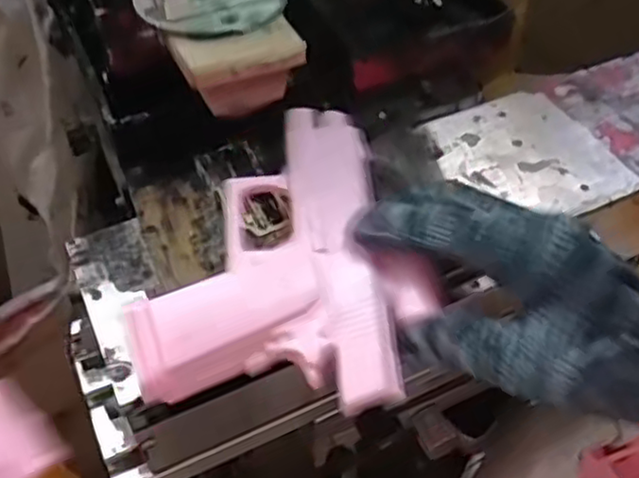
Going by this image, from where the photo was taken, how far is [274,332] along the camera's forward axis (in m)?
0.278

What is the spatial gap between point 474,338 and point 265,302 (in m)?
0.085

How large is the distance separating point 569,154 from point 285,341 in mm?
223

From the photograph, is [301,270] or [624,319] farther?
[301,270]

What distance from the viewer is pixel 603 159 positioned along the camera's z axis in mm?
399

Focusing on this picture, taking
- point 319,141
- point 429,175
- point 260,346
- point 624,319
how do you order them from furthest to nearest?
1. point 429,175
2. point 319,141
3. point 260,346
4. point 624,319

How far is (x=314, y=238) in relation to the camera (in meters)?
0.297

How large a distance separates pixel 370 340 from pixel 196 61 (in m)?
0.130

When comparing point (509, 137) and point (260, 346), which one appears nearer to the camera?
point (260, 346)

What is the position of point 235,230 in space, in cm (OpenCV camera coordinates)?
(-3.7, -0.4, 30.7)

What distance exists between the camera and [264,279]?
0.944 feet

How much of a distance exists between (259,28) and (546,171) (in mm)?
195

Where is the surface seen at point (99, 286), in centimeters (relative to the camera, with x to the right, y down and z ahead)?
(-10.8, 2.4, 34.2)

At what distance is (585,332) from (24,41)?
0.499 meters

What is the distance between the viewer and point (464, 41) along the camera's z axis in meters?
0.435

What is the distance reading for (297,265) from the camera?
0.291 m

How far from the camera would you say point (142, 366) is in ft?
0.877

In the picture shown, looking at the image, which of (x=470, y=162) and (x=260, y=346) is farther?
(x=470, y=162)

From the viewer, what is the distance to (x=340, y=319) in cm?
28.1

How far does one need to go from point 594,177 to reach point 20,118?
45.3 cm

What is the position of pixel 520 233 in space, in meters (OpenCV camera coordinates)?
(0.076, -0.002, 0.259)

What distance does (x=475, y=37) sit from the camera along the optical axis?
1.430 ft

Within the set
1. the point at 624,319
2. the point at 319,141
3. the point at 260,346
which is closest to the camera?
the point at 624,319
